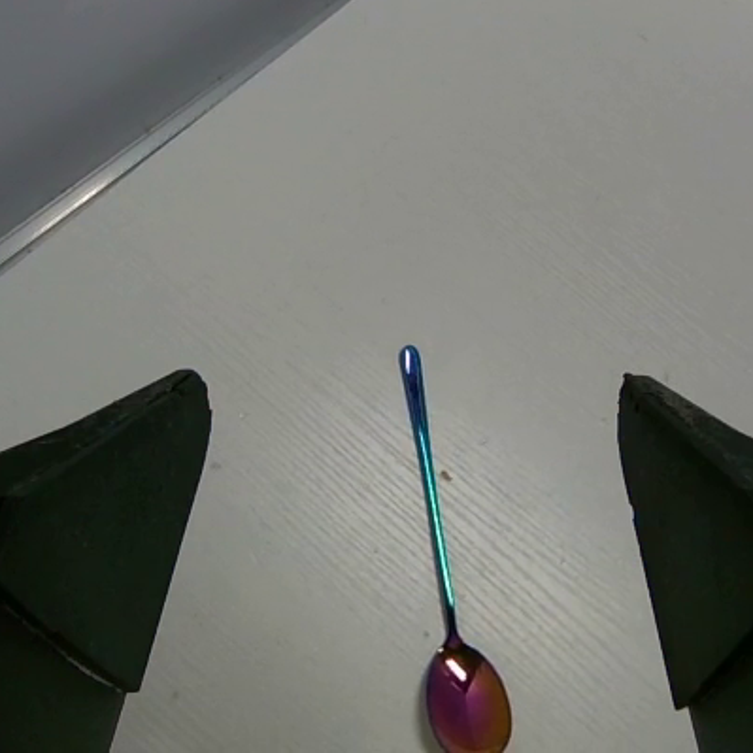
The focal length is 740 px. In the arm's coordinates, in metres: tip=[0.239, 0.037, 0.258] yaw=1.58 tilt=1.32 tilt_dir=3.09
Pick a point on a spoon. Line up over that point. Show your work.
Spoon: at (465, 691)
Where the gripper would land: (305, 543)
Gap right in the picture ≈ 0.076 m
Gap up in the picture ≈ -0.066 m
Picture right, in the arm's axes = (cos(yaw), sin(yaw)) = (cos(1.58), sin(1.58)) = (-0.009, 1.000)
Picture up, in the arm's axes = (-sin(yaw), cos(yaw)) = (-1.000, -0.009)
Move = gap right × picture right + gap up × picture up = 0.076 × (-0.009, 1.000) + (-0.066) × (-1.000, -0.009) = (0.065, 0.077) m
Target = tip + move = (0.239, 0.037) + (0.065, 0.077) = (0.304, 0.114) m
Distance to move = √(0.065² + 0.077²) = 0.101 m
Already lined up (within 0.02 m)? 0.101 ≥ 0.02, so no
